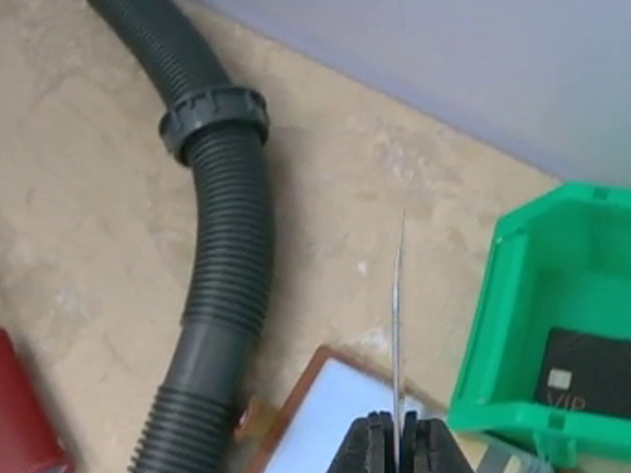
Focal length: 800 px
### Which one is closer to the lens, pixel (201, 11) or pixel (126, 350), in this image?
pixel (126, 350)

### How far is pixel (438, 107) away from pixel (273, 115)?
approx. 4.6 in

### What distance is pixel (378, 304) from the camera at?
approx. 18.3 in

### Say how far pixel (271, 223) is from pixel (378, 304).
approx. 3.1 in

### Depth to pixel (271, 223), please.
approx. 18.7 in

### Check whether the distance from the camera to pixel (85, 162) exceeds 40 in. (yes/no)
no

